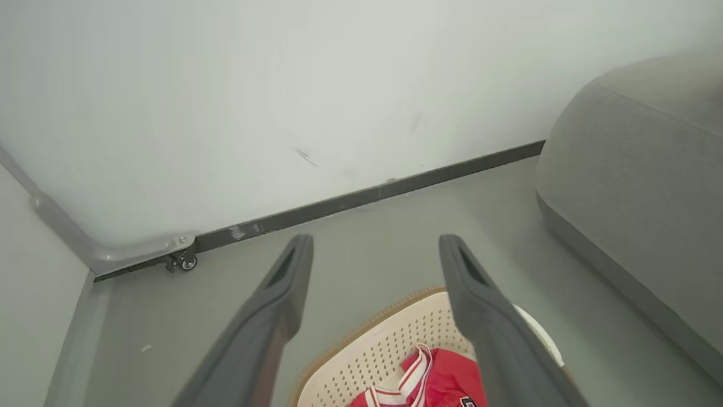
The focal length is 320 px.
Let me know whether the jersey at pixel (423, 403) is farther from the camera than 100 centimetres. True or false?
false
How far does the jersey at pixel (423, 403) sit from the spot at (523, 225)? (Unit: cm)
47.3 centimetres
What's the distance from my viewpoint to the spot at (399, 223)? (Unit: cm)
76.2 centimetres
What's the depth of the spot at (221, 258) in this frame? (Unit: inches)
29.1 inches
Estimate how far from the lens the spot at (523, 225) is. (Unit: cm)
70.7 centimetres
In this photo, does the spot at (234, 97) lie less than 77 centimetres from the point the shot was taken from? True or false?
true
